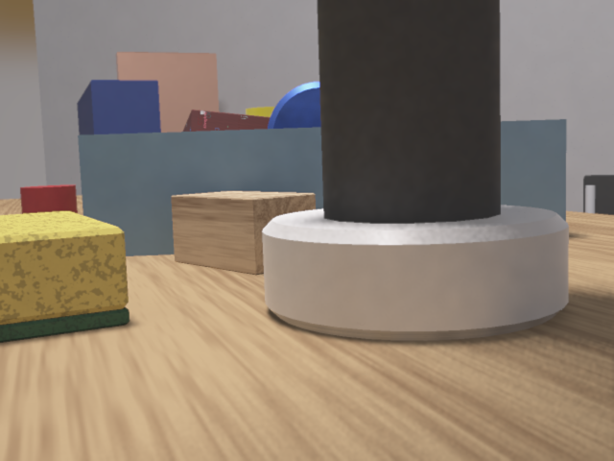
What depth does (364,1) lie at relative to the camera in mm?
237

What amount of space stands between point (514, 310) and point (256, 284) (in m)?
0.138

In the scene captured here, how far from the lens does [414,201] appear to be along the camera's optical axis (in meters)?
0.239

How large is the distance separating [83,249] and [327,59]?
0.357ft

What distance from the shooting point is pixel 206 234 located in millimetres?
384

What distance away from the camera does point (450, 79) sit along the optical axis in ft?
0.774

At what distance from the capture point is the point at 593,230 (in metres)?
0.494

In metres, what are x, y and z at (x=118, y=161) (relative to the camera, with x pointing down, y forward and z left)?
(-0.042, 0.435, 0.115)

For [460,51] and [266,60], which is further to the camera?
[266,60]

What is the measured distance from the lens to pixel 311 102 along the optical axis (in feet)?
1.605

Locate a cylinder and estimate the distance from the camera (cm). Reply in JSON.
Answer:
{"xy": [48, 199], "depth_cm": 64.9}

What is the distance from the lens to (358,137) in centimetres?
24.5

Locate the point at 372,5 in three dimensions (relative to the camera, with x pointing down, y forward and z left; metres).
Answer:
(-0.074, 0.236, -0.022)

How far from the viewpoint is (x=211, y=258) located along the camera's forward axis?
1.256 ft

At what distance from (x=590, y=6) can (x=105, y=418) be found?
3.333 meters

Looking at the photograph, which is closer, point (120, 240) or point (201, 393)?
point (201, 393)

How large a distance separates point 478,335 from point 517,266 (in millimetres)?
25

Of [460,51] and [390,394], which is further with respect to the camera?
[460,51]
